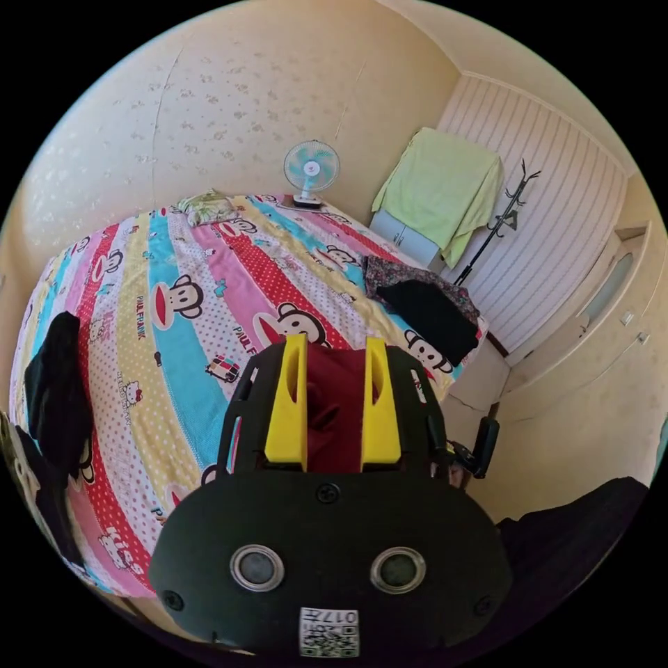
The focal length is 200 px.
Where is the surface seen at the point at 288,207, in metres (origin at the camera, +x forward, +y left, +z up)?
(1.111, 0.322, 0.893)

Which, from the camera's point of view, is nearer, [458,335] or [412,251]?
[458,335]

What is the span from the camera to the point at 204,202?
0.74 metres

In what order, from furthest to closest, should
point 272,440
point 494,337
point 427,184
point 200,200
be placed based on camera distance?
1. point 494,337
2. point 427,184
3. point 200,200
4. point 272,440

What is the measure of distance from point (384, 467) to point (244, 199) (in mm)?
1538

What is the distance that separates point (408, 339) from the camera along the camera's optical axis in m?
0.61

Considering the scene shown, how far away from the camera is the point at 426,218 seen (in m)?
1.55

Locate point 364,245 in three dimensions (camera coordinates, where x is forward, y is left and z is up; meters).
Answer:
(0.959, -0.146, 0.504)

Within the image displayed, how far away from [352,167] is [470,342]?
69.70 inches

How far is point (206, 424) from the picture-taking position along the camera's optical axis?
0.30 metres

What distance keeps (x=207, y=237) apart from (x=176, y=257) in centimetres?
20.0

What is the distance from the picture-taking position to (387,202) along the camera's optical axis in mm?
1737

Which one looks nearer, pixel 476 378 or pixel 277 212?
pixel 277 212

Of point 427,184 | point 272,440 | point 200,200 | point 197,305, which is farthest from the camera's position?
point 427,184

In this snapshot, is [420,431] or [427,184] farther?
[427,184]

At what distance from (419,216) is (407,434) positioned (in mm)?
2115

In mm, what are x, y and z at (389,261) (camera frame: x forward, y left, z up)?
(843, -243, 363)

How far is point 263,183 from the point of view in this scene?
3.561ft

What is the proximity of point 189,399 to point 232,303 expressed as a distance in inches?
11.41

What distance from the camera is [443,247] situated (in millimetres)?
1566

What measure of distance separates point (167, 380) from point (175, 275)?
1.271 feet

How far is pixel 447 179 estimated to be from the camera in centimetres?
127.2

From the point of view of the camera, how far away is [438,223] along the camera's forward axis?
4.911 feet
